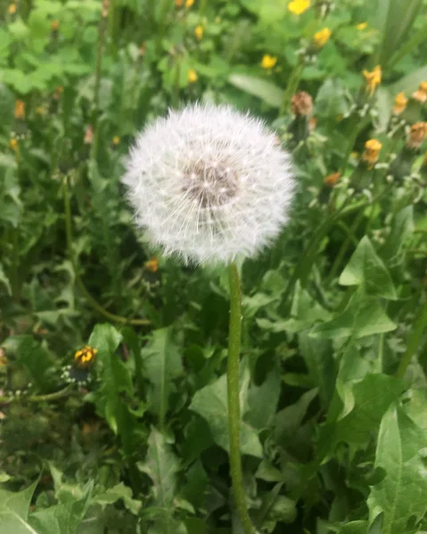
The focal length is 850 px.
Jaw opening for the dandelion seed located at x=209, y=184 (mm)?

51 mm

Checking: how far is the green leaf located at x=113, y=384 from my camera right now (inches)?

13.0 in

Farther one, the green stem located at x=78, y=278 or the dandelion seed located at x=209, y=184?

The green stem

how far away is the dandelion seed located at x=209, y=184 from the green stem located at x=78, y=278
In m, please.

0.162 m

